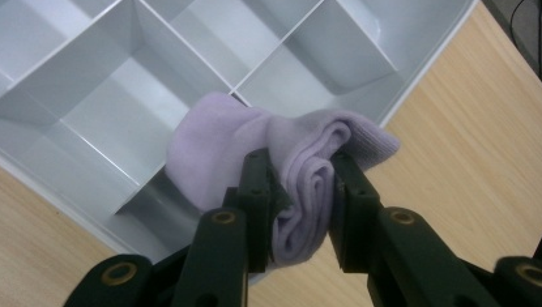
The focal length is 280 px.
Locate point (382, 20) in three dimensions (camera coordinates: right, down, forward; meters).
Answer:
(0.089, -0.107, 0.227)

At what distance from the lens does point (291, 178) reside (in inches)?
3.48

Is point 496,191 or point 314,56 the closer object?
point 314,56

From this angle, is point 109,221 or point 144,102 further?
point 144,102

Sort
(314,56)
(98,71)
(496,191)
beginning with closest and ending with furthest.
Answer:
(98,71), (314,56), (496,191)

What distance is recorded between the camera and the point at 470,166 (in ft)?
0.87

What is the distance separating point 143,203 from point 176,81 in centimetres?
7.8

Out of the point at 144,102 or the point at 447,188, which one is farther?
the point at 447,188

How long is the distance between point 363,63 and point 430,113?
0.11 metres

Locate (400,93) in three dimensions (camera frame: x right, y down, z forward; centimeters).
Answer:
(6.6, -3.0, 14.4)

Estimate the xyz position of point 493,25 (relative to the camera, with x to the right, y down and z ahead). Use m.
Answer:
(0.217, -0.125, 0.277)

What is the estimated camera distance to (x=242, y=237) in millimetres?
63

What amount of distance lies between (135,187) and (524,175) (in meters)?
0.36

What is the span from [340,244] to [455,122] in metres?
0.24

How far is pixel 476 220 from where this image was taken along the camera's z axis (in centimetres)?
26.8

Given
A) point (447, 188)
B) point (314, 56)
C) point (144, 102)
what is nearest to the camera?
point (144, 102)

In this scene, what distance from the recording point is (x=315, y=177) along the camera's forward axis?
0.290ft

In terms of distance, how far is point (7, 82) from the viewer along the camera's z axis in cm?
15.3

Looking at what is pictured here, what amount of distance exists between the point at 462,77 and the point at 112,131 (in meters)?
0.30

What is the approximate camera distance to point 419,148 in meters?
0.25

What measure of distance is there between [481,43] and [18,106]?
0.36m

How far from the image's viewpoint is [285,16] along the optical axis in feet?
0.64

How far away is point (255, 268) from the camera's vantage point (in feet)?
0.25
